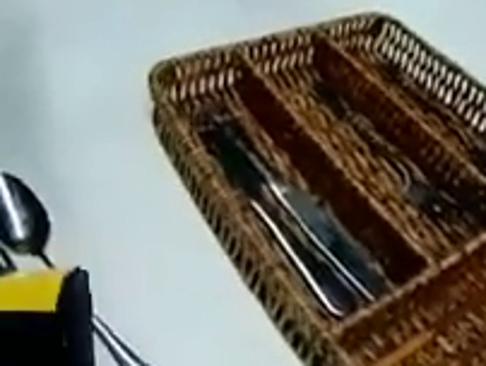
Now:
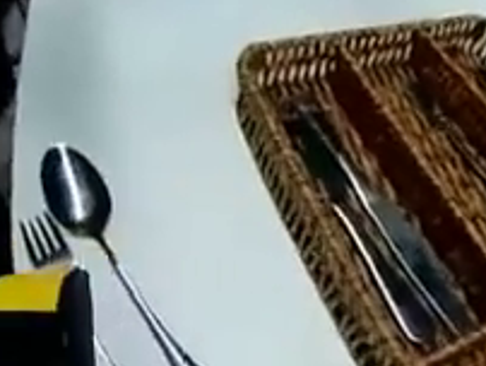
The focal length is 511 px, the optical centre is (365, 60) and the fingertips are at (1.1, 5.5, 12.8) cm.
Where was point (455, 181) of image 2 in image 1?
[364, 167]
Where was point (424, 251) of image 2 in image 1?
[338, 231]
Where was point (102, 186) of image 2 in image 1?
[38, 205]
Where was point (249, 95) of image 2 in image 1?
[161, 107]
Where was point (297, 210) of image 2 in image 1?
[214, 207]
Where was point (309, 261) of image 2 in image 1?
[230, 252]
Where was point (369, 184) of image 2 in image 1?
[282, 178]
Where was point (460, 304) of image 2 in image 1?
[378, 276]
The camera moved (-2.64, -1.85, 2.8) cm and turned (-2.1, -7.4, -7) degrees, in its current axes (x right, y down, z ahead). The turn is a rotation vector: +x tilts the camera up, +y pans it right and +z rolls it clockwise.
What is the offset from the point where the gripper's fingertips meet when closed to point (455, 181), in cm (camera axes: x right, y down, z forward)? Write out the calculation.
Match in image 1: (364, 167)
Lens distortion: too large to triangulate
Depth ≈ 37.2 cm
Right of the camera ≈ 6.8 cm
Down from the camera ≈ 9.1 cm
From the fingertips = (right, down, depth) − fingertips = (6.8, 9.1, 37.2) − (1.1, 5.5, 12.8) = (5.7, 3.6, 24.4) cm
Would the fingertips close on that exact spot? no
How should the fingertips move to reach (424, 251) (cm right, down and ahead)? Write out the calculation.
Match in image 1: (338, 231)
Lens distortion: too large to triangulate
Depth ≈ 31.4 cm
Right of the camera ≈ 3.8 cm
Down from the camera ≈ 12.4 cm
From the fingertips = (right, down, depth) − fingertips = (3.8, 12.4, 31.4) − (1.1, 5.5, 12.8) = (2.7, 6.9, 18.6) cm
Would the fingertips close on that exact spot? no
